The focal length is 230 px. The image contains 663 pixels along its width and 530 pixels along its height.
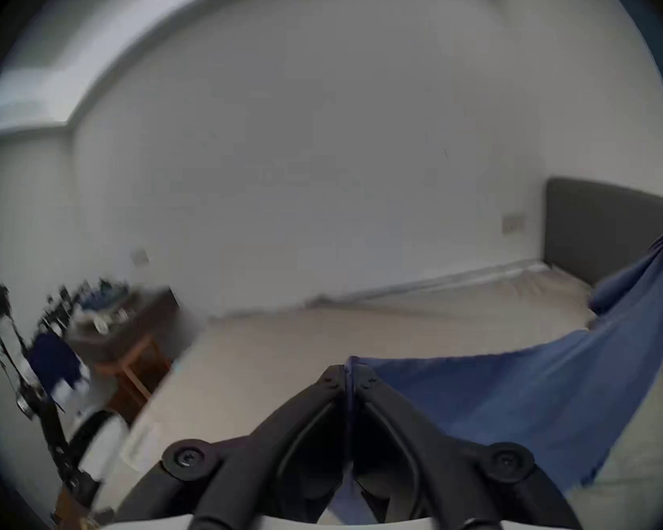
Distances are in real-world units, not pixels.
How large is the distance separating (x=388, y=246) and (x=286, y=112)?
0.778 metres

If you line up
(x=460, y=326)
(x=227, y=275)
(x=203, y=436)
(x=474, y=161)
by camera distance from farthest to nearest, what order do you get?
(x=227, y=275)
(x=474, y=161)
(x=460, y=326)
(x=203, y=436)

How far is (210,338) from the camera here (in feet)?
3.245

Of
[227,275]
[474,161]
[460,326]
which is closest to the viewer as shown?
[460,326]

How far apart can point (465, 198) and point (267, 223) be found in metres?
0.942

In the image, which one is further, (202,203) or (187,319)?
(187,319)

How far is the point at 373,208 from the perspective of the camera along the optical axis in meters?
0.976

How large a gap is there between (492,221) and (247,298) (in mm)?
1354

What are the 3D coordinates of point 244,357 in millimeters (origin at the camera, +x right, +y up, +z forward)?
(-348, -359, 807)

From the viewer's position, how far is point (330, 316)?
967mm

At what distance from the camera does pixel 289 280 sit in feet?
3.720

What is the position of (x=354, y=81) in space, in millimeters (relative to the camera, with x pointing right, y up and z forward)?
(83, 801, 775)

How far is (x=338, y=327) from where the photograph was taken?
2.872ft

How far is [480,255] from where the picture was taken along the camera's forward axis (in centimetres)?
100.8

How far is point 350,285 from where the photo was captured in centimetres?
112.2

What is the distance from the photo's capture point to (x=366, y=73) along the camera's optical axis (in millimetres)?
756

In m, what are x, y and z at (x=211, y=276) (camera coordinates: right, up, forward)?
(-0.669, -0.062, 1.158)

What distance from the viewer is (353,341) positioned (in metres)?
0.769

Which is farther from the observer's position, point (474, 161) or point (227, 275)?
point (227, 275)

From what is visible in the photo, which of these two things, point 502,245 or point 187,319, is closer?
point 502,245

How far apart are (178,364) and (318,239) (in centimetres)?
88.6

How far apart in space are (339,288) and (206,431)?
2.798 feet

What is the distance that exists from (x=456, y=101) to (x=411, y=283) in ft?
3.036
